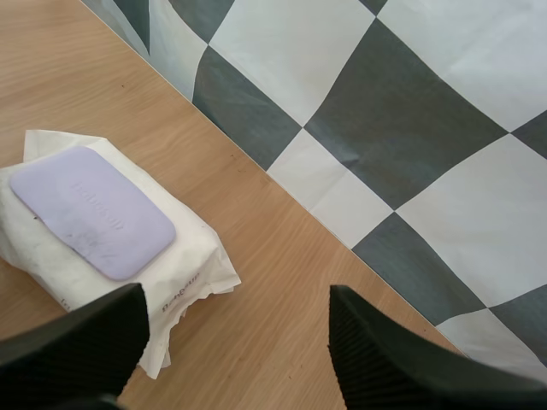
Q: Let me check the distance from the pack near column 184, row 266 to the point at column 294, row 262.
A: Approx. 16.5 cm
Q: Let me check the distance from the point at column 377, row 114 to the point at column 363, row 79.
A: Approx. 4.0 cm
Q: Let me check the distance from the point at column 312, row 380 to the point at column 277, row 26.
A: Approx. 37.9 cm
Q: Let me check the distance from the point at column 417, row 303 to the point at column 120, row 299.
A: Approx. 43.0 cm
